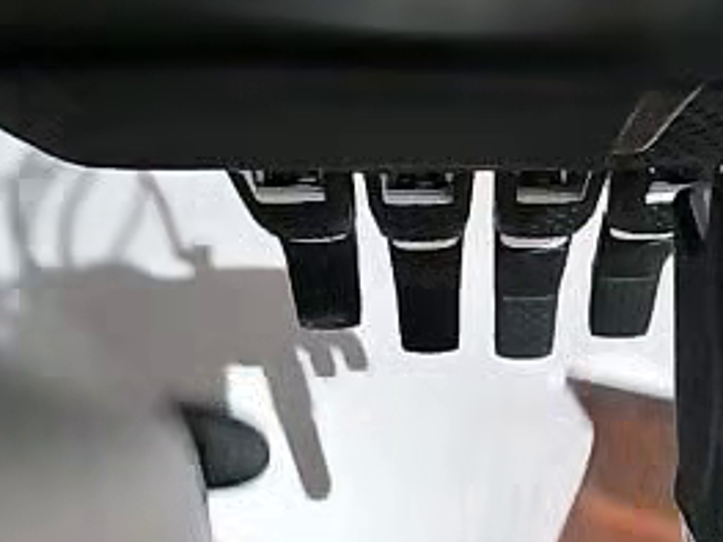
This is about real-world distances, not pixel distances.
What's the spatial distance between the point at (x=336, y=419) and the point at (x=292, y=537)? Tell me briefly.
~0.083 metres
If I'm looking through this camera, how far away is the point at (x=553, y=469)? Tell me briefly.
The depth is 0.615 metres.
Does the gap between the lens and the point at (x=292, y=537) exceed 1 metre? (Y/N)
N
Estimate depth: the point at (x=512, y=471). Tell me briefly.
0.609 metres.
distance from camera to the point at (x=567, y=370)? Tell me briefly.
0.626 metres, roughly.
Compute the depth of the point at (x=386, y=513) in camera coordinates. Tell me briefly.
Somewhere near 0.588 metres.
